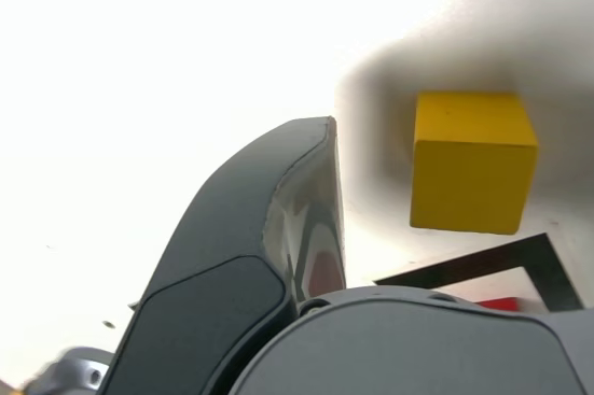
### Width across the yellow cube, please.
About 3.9 centimetres, judging by the image.

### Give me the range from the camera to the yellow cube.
Around 13.6 centimetres.

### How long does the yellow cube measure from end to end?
I'd say 5.5 centimetres.

